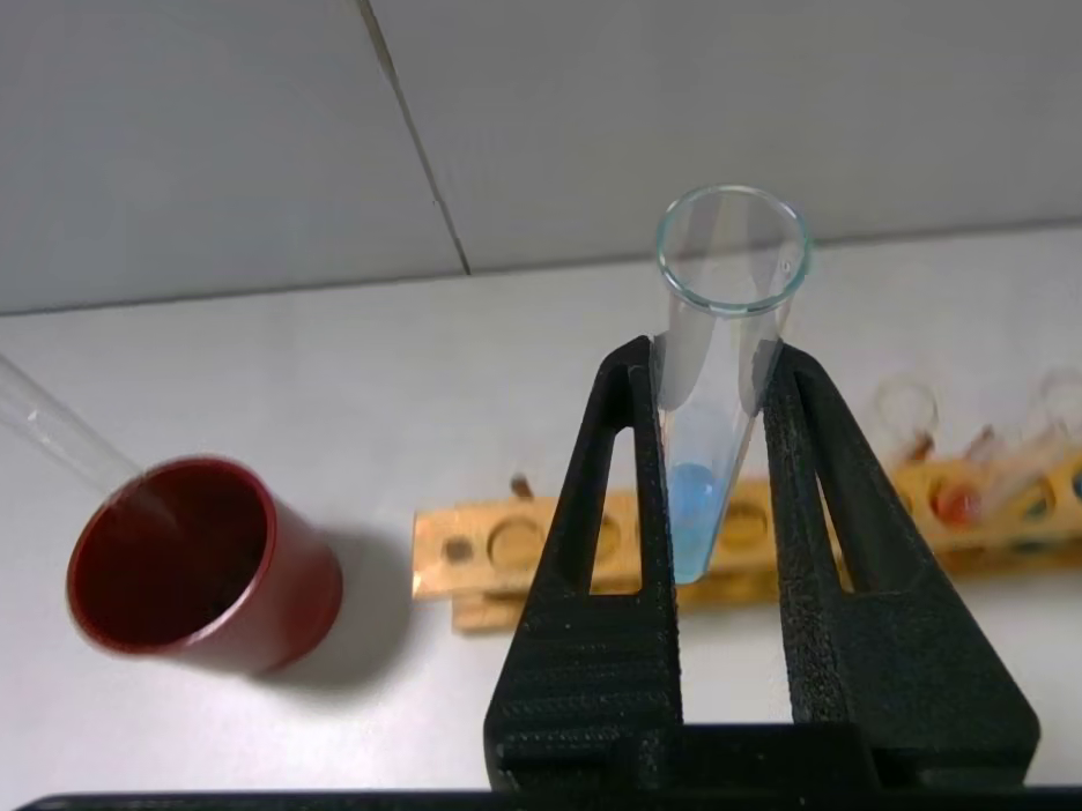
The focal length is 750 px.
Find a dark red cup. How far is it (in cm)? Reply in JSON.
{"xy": [201, 575], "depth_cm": 36.0}
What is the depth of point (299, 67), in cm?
33.7
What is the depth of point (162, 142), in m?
0.367
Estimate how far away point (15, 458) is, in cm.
42.2
